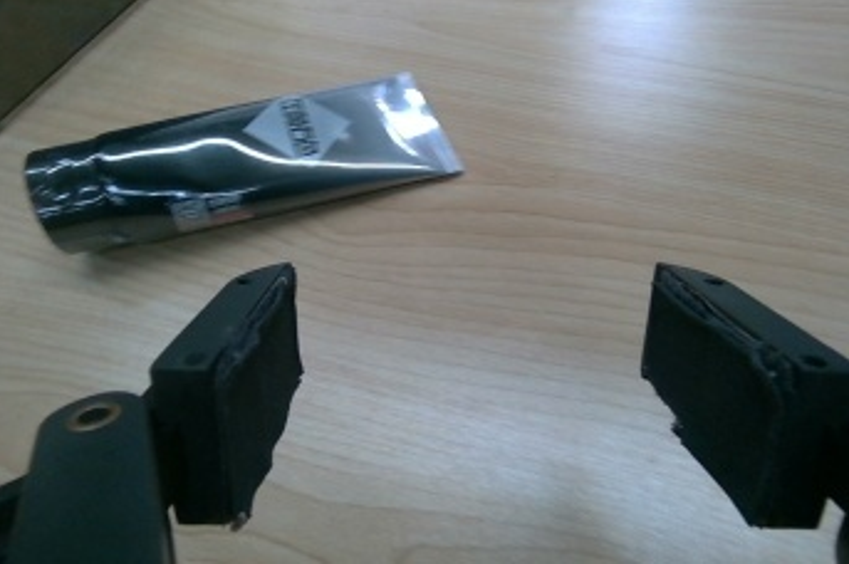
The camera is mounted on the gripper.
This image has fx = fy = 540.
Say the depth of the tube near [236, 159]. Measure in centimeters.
19.0 centimeters
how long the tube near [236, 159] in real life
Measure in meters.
0.147 meters
